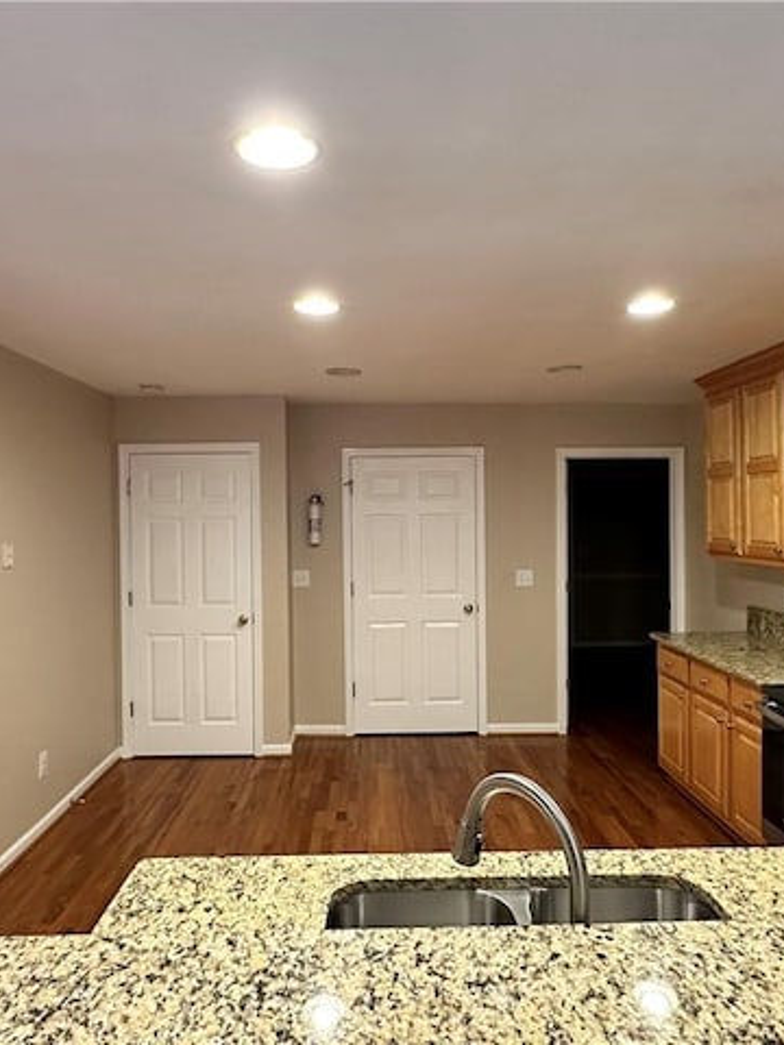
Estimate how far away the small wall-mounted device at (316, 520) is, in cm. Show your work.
Edges: (316, 493), (314, 548)
True span: about 38.7 cm
Span in pixels = sqrt((316 - 314)^2 + (548 - 493)^2) = 55 px
Focal length: about 780 px
Distance from the camera = focal length * true span / span in pixels = 780 * 38.7 / 55 = 548.8 cm
